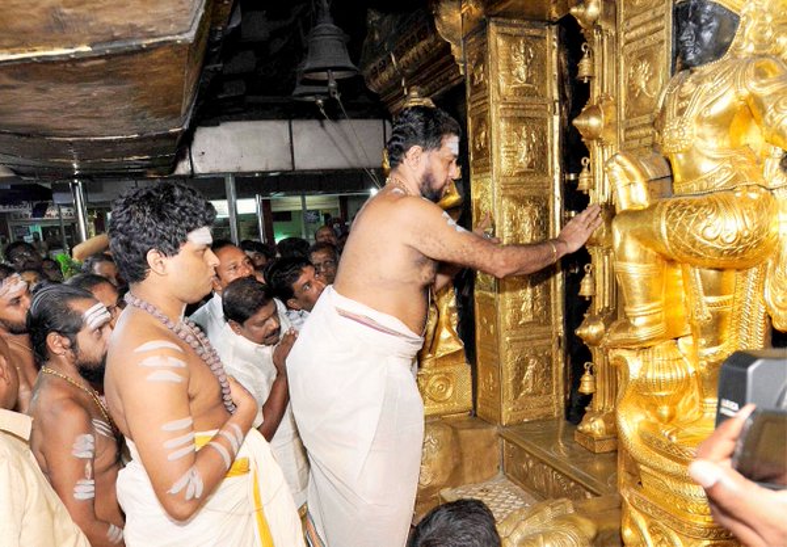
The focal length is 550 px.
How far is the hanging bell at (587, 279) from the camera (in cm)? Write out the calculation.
Opposite edges: (591, 263), (585, 299)
Physical size ≈ 20.6 cm
Apparent size = √((591 - 585)² + (299 - 263)²) = 36 px
Distance from the camera = focal length · physical size / apparent size = 550 · 20.6 / 36 = 314.7 cm
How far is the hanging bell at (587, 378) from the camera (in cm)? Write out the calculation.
Opposite edges: (591, 362), (585, 395)
Physical size ≈ 19.9 cm
Apparent size = √((591 - 585)² + (395 - 362)²) = 34 px
Distance from the camera = focal length · physical size / apparent size = 550 · 19.9 / 34 = 321.9 cm
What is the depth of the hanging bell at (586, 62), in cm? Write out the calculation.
Opposite edges: (585, 41), (585, 83)
Physical size ≈ 22.1 cm
Apparent size = 83 - 41 = 42 px
Distance from the camera = focal length · physical size / apparent size = 550 · 22.1 / 42 = 289.4 cm
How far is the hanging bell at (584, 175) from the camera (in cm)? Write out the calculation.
Opposite edges: (587, 156), (585, 194)
Physical size ≈ 20.7 cm
Apparent size = √((587 - 585)² + (194 - 156)²) = 38 px
Distance from the camera = focal length · physical size / apparent size = 550 · 20.7 / 38 = 299.6 cm
